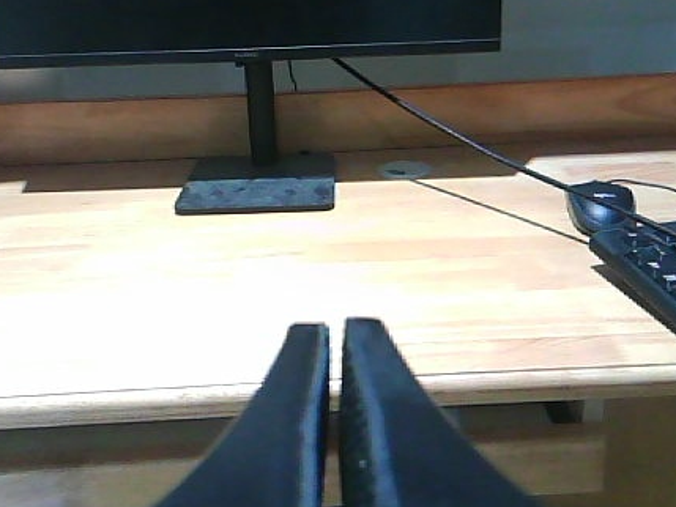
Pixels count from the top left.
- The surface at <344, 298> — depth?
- Along the camera's viewing axis, the surface at <344, 298> is 647 millimeters out.
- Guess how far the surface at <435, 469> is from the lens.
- The range from the camera to the surface at <435, 469> is 79 millimeters.
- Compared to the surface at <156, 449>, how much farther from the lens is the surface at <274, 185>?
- The additional distance from the camera to the surface at <274, 185>, beyond the surface at <156, 449>, is 303 millimeters.
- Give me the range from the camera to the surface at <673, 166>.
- Along the camera's viewing axis, the surface at <673, 166> is 919 millimeters out.
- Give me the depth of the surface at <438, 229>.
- Along the camera's viewing axis, the surface at <438, 229> is 768 millimeters out.
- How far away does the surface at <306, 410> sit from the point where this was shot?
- The distance between the lens and the surface at <306, 410> is 90 millimeters.
